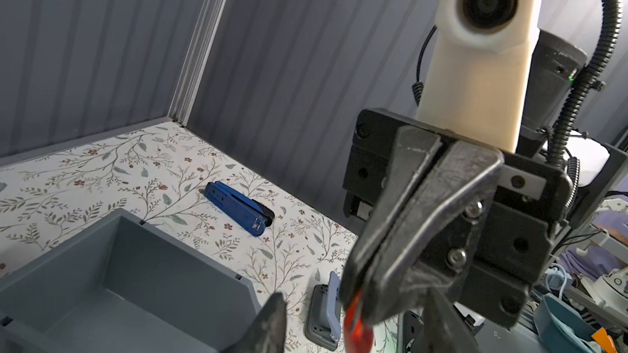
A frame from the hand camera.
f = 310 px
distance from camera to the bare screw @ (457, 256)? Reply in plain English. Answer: The bare screw @ (457, 256) lies at roughly 12.9 cm from the camera.
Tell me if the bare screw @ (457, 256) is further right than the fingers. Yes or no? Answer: yes
